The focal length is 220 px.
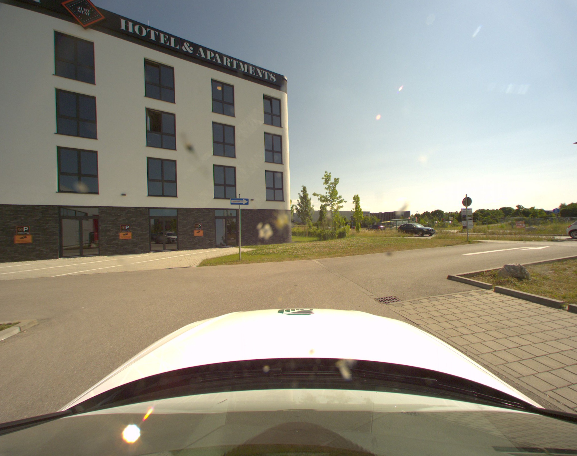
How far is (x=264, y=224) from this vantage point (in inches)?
697

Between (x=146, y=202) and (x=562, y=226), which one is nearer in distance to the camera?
(x=146, y=202)

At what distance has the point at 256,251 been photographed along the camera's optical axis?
13.1 meters

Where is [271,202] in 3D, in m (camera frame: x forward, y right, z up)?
(18.13, -1.75, 2.01)

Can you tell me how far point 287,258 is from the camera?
386 inches

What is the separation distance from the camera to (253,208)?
17.3 metres

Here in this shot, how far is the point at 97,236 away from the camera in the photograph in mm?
12843

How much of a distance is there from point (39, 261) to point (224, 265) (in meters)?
10.7

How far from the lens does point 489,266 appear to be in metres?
6.76

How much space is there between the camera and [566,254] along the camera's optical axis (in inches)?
305

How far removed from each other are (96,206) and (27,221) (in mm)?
2852

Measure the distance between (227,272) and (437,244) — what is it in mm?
12084

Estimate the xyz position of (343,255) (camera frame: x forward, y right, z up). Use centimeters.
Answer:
(1034, 245, -137)

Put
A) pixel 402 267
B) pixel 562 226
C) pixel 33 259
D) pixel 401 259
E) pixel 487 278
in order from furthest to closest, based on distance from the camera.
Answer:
pixel 562 226 > pixel 33 259 > pixel 401 259 > pixel 402 267 > pixel 487 278

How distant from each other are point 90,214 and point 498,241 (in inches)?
961

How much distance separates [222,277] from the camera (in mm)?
6477

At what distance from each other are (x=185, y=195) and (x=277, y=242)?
25.4ft

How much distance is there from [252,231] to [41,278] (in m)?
11.4

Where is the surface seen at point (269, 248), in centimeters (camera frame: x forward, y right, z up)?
(1392, -145, -140)

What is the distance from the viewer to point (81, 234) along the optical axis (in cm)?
1242

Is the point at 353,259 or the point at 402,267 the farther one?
the point at 353,259

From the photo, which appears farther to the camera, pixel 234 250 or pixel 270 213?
pixel 270 213

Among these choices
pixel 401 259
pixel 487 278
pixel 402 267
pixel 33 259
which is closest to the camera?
pixel 487 278
